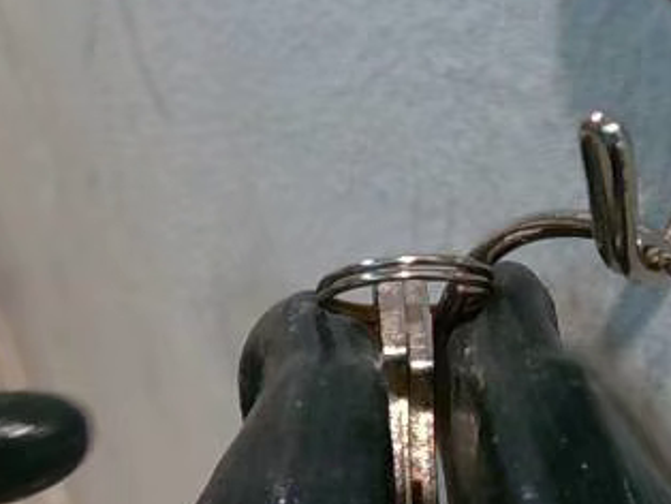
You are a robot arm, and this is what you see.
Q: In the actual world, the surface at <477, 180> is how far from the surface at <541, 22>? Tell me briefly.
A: Approximately 2.2 cm.
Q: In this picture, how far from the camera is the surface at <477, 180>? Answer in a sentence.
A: It's 10.9 cm away.
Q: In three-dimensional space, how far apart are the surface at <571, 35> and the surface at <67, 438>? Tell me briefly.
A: About 12.0 cm.
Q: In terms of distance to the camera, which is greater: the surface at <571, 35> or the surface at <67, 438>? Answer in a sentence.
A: The surface at <67, 438> is further away.
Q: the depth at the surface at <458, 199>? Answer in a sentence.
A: The camera is 11.4 cm from the surface at <458, 199>.
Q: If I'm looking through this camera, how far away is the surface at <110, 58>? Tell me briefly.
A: Looks like 29.0 cm.
